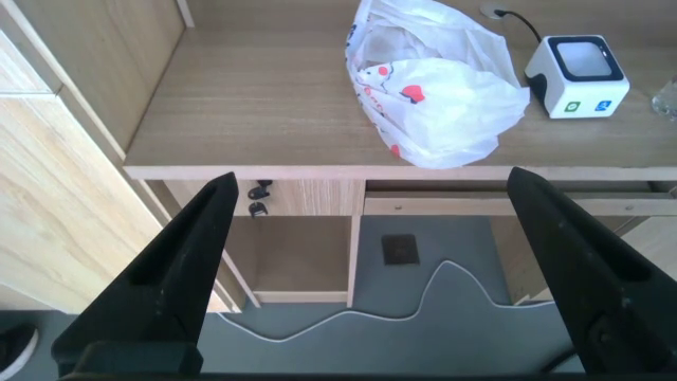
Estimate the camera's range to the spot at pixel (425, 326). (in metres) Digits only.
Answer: 0.988
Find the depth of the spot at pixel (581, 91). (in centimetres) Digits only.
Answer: 46.6
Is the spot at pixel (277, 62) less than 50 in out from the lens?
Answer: yep
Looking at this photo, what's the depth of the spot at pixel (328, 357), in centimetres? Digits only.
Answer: 94.0
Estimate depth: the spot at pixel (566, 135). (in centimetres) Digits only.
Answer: 48.4
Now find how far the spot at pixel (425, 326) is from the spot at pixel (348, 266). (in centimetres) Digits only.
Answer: 32.3
